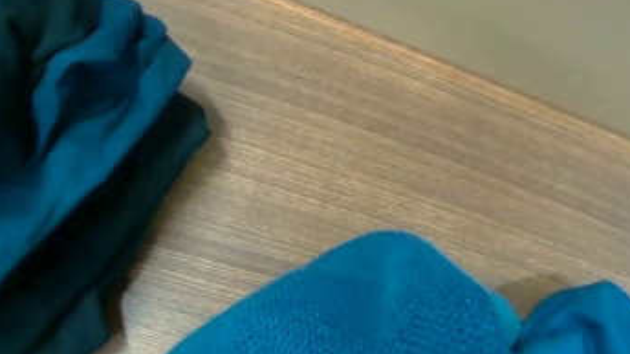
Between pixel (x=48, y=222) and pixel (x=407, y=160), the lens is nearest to pixel (x=48, y=222).
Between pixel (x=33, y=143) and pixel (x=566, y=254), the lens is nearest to pixel (x=33, y=143).
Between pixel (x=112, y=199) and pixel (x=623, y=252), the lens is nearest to pixel (x=112, y=199).
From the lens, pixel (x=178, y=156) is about 40.2cm away.
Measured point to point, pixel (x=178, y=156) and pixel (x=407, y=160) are 18.6cm apart.
